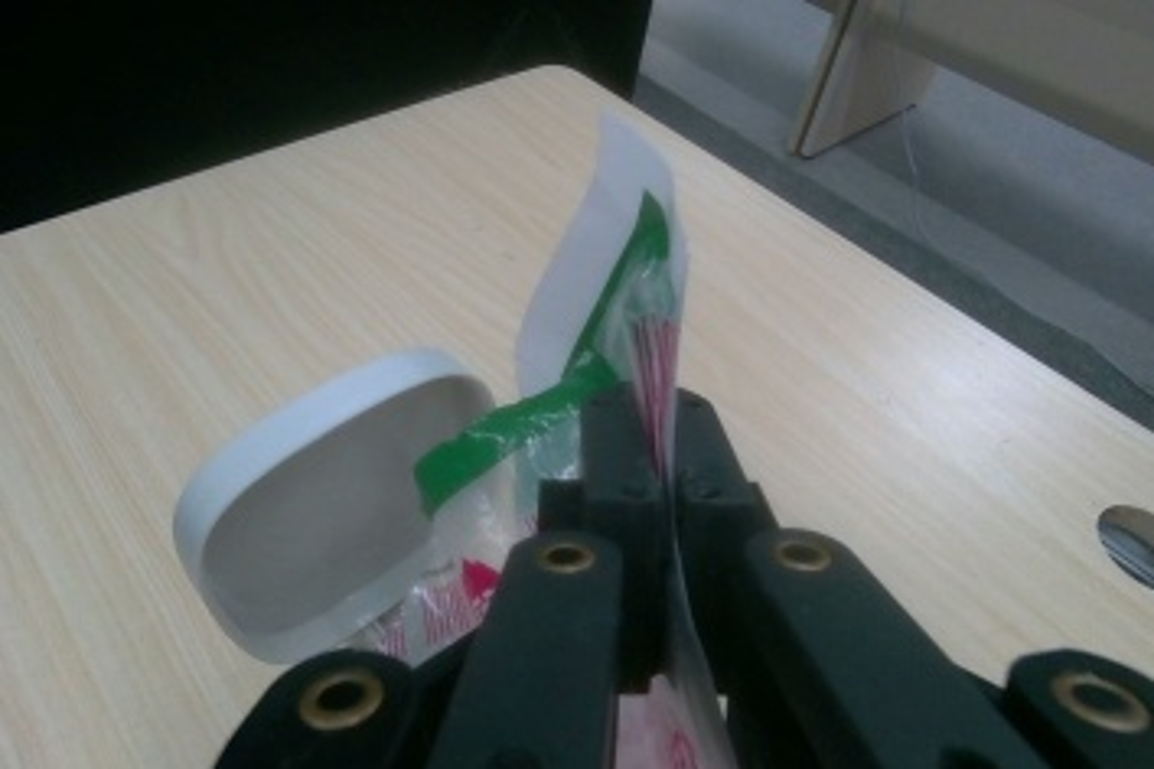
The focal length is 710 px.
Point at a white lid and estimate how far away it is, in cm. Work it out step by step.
Location: (301, 529)
Endpoints: (205, 598), (489, 396)
Size in pixels = √((489 − 205)² + (598 − 396)²) = 349 px
Real size ≈ 7.2 cm
Distance = focal length × real size / size in pixels = 710 × 7.2 / 349 = 14.6 cm
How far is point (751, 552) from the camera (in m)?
0.070
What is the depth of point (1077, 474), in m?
0.377
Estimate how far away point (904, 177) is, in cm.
166.9
